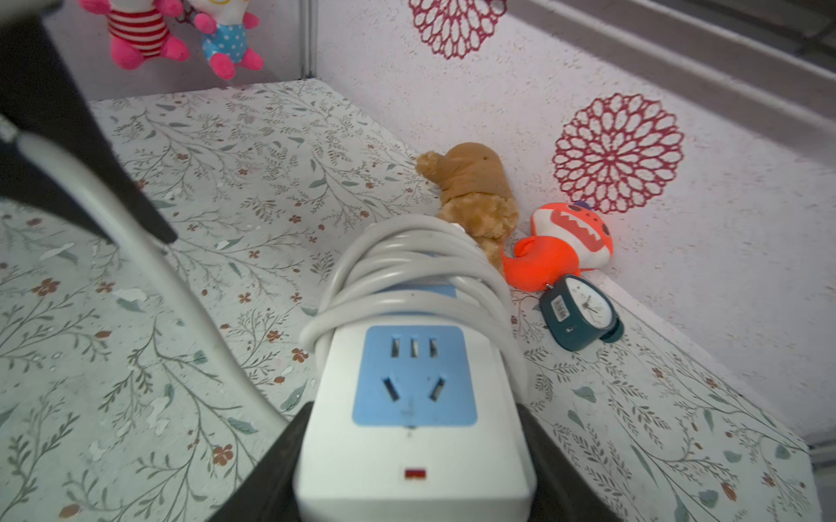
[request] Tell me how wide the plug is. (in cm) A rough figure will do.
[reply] 3 cm
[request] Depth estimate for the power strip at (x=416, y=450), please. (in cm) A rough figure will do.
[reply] 7 cm
